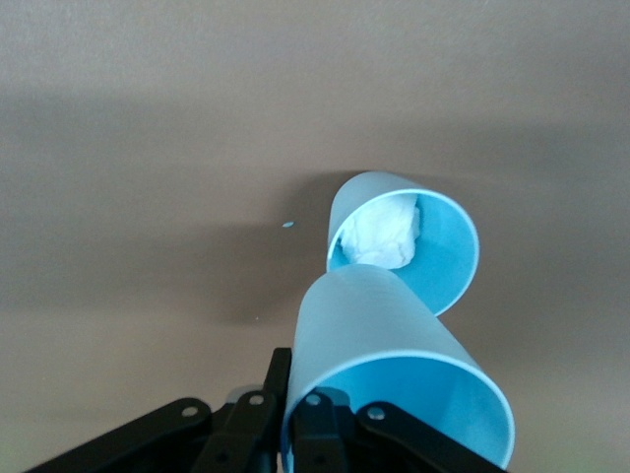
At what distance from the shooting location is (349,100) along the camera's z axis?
0.769 ft

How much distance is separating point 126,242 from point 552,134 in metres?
0.30

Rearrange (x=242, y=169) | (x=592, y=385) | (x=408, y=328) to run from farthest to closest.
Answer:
(x=592, y=385), (x=242, y=169), (x=408, y=328)

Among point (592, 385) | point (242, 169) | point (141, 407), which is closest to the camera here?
point (242, 169)

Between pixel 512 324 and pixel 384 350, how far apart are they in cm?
24.7

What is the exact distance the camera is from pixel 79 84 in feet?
0.73

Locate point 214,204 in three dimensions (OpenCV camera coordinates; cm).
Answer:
(-7.0, -2.4, 25.6)

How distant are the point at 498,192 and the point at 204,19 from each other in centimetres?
21.6

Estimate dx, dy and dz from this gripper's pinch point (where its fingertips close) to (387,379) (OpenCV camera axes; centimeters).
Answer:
(4.3, 0.4, 1.6)

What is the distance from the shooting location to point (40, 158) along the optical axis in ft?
0.78

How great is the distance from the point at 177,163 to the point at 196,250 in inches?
2.44

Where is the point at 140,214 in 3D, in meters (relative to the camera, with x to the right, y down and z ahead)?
(-0.119, -0.018, 0.255)

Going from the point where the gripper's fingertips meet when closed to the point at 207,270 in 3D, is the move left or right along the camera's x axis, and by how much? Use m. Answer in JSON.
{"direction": "left", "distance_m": 0.069}

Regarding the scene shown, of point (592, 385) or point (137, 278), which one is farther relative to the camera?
point (592, 385)

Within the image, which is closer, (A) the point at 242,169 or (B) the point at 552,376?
(A) the point at 242,169

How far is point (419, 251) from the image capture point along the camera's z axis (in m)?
0.25

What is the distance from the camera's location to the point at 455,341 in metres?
0.13

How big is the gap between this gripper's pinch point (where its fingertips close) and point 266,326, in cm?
13.5

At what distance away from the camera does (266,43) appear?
220 millimetres

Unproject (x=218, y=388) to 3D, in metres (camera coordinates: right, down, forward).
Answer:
(-0.084, 0.124, 0.318)

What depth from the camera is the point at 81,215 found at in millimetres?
253

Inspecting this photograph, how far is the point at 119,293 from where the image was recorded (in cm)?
27.8

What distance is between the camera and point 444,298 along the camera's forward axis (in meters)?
0.21

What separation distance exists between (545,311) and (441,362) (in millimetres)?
195

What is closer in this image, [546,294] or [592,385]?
[546,294]

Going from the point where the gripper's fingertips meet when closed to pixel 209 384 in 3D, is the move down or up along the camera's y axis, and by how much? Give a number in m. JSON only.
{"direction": "down", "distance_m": 0.058}

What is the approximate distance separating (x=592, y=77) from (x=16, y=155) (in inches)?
14.32
